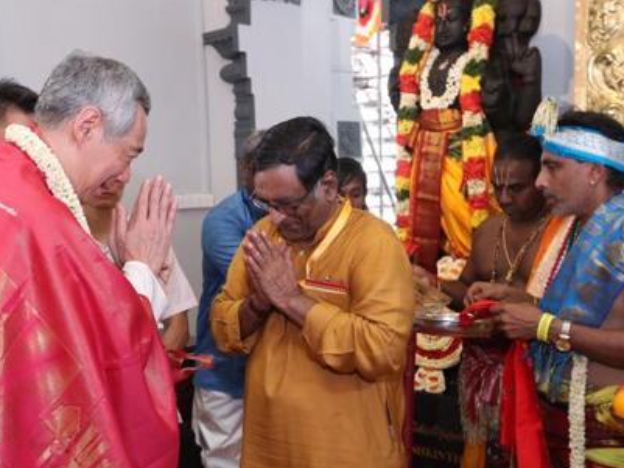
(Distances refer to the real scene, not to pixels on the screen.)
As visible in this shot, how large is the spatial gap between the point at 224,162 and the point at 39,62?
1658mm

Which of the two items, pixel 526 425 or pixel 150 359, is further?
pixel 526 425

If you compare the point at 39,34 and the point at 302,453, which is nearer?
the point at 302,453

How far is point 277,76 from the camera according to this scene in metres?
5.90

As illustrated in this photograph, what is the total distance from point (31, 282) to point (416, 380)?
306 centimetres

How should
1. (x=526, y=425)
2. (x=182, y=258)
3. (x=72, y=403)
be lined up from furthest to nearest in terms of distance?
(x=182, y=258) > (x=526, y=425) > (x=72, y=403)

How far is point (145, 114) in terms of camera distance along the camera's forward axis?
1762 millimetres

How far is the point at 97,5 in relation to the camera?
5.27 m

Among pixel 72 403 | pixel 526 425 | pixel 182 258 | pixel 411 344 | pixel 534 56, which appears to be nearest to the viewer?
pixel 72 403

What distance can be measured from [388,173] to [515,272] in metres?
7.32

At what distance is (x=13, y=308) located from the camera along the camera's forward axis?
1466 millimetres

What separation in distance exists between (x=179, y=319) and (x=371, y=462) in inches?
44.1

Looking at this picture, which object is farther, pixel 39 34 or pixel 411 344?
pixel 39 34

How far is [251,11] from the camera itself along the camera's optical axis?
5.66 m

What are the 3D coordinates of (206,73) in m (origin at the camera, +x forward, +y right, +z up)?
(5.98, -0.86, 1.30)

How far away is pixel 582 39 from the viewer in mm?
4181

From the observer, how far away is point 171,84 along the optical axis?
5.79 metres

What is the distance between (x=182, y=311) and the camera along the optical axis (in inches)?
113

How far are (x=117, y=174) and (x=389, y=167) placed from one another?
868 cm

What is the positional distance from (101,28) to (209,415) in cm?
342

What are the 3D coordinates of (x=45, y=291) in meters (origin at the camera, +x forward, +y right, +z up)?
(1.49, -0.55, -0.12)

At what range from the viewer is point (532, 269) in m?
2.67

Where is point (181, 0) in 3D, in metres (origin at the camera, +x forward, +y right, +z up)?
(5.82, -1.04, 1.85)
